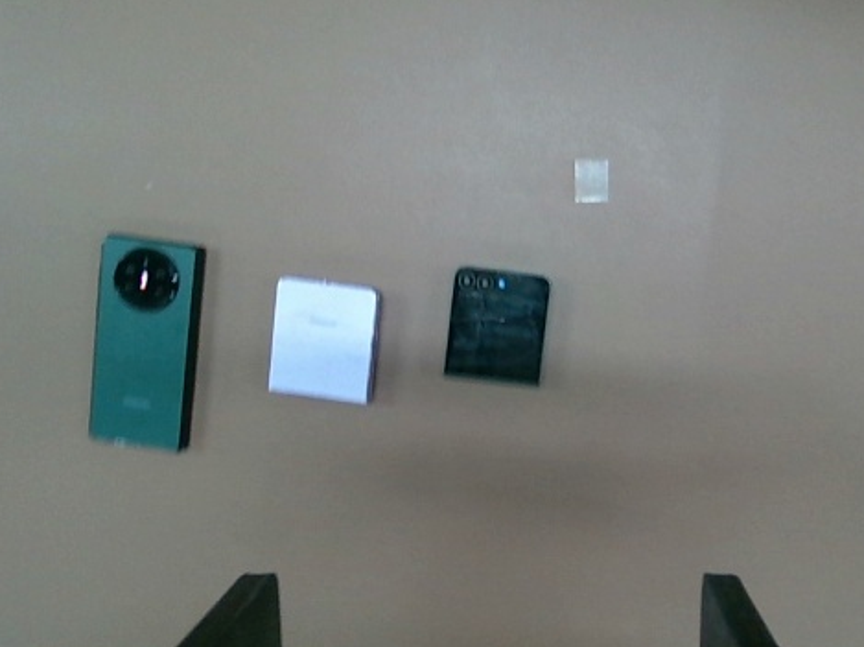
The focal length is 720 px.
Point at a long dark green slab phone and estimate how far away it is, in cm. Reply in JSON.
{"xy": [151, 277], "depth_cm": 51.6}
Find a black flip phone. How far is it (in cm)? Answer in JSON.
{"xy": [500, 305], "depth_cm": 52.7}
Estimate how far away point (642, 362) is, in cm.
53.8
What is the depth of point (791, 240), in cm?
52.8
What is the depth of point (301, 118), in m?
0.515
